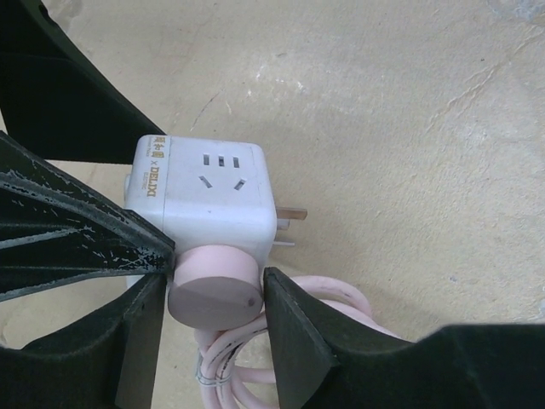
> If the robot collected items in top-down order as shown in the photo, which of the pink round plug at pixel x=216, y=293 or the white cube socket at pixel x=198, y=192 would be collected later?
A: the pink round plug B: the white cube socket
A
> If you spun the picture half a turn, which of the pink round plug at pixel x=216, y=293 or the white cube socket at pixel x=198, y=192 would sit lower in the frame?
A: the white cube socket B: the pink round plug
A
